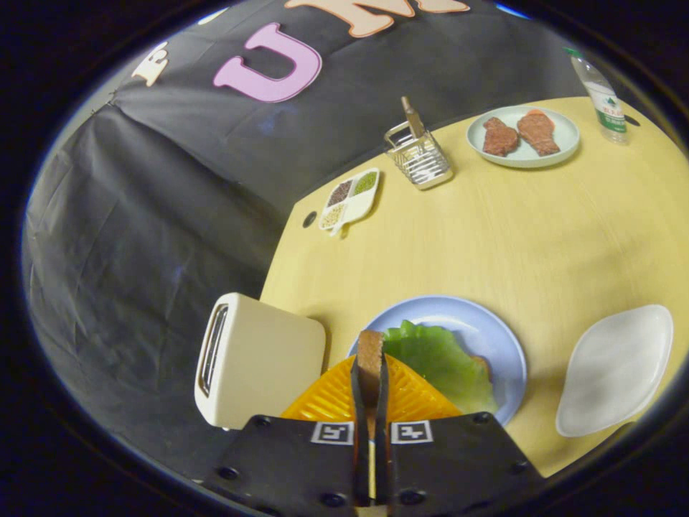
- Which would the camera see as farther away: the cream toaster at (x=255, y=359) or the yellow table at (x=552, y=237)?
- the cream toaster
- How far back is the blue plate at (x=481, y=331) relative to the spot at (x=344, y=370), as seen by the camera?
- approx. 7.1 centimeters
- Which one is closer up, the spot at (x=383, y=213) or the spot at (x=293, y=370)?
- the spot at (x=293, y=370)
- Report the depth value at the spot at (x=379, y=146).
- approx. 61.0 centimeters
